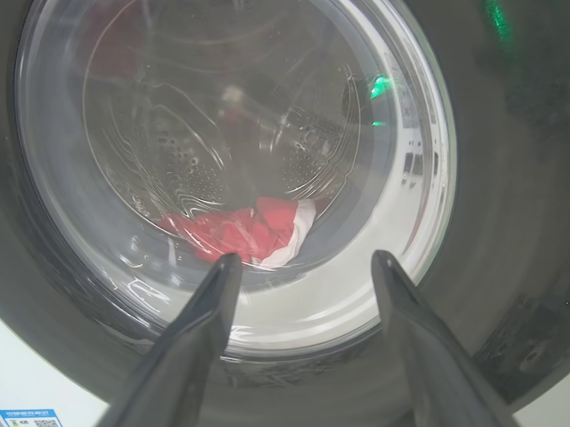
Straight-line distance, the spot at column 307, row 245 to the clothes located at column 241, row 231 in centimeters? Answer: 8.3 centimeters
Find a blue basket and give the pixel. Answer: I can't tell, because I don't see any blue basket.
